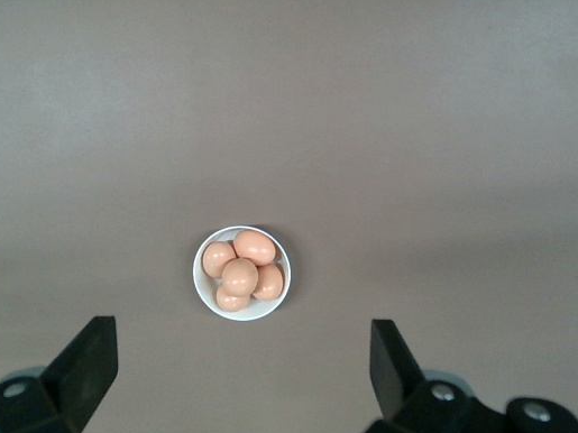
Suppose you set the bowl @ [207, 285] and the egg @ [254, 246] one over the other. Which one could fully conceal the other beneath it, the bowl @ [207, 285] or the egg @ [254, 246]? The bowl.
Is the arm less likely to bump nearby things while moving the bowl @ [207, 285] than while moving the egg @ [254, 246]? No.
